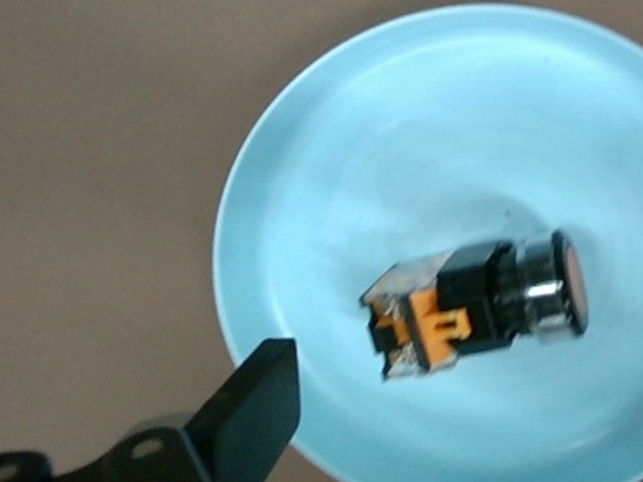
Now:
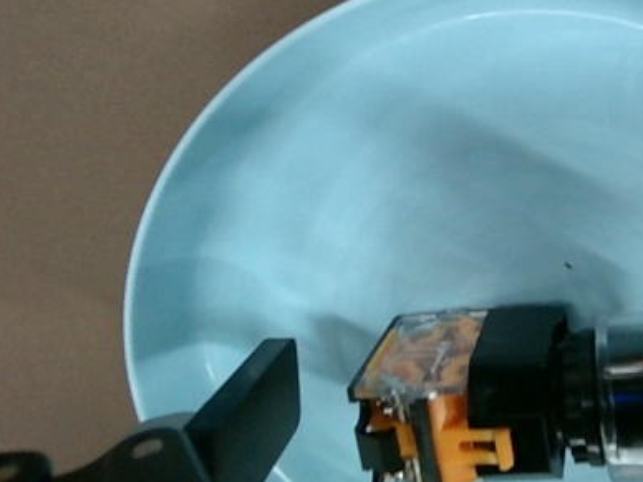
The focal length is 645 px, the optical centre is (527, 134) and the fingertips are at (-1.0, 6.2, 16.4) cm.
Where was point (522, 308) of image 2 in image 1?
[477, 245]
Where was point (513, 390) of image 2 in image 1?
[464, 285]
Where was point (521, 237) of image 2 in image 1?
[472, 196]
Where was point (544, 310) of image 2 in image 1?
[491, 244]
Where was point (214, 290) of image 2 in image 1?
[270, 254]
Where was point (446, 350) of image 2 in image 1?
[424, 273]
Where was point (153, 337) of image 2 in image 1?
[233, 285]
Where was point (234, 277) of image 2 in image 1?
[283, 244]
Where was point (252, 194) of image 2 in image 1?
[290, 184]
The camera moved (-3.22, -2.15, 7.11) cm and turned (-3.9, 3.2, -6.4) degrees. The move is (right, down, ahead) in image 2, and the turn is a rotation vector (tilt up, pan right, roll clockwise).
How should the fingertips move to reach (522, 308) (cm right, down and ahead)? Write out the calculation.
Match in image 1: (477, 245)
Lens distortion: small
Without the rotation = (477, 245) rotated by (3.9, -3.2, 6.4) degrees = (432, 193)
Shift in y = 193 - 308 = -115 px
Pixels from centre = 193 - 134 = 59 px
Depth = (focal length * move down - pixels from centre * move ahead) / shift = (645 * (-2.15) - 59 * 7.11) / (-115) = (-1386.75 - 419.49) / (-115) = -1806.24 / (-115) = 15.7 cm
Right of the camera = (x - centre x) * depth / focal length = (522 - 527) * 15.7 / 645 = -0.1 cm
Down from the camera = (y - centre y) * depth / focal length = (308 - 134) * 15.7 / 645 = 4.2 cm
Offset = (right, down, depth) - fingertips = (-0.1, 4.2, 15.7) - (-1.0, 6.2, 16.4) = (0.9, -2.0, -0.7) cm
If I closed now, would that point be between the fingertips? no
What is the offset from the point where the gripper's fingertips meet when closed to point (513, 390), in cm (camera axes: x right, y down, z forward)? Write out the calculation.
Match in image 1: (464, 285)
Lens distortion: small
Without the rotation = (464, 285) rotated by (3.9, -3.2, 6.4) degrees = (415, 231)
Shift in y = 231 - 390 = -159 px
Pixels from centre = 231 - 134 = 97 px
Depth = (focal length * move down - pixels from centre * move ahead) / shift = (645 * (-2.15) - 97 * 7.11) / (-159) = (-1386.75 - 689.67) / (-159) = -2076.42 / (-159) = 13.1 cm
Right of the camera = (x - centre x) * depth / focal length = (513 - 527) * 13.1 / 645 = -0.3 cm
Down from the camera = (y - centre y) * depth / focal length = (390 - 134) * 13.1 / 645 = 5.2 cm
Offset = (right, down, depth) - fingertips = (-0.3, 5.2, 13.1) - (-1.0, 6.2, 16.4) = (0.7, -1.0, -3.3) cm
If I closed now, would that point be between the fingertips? maybe
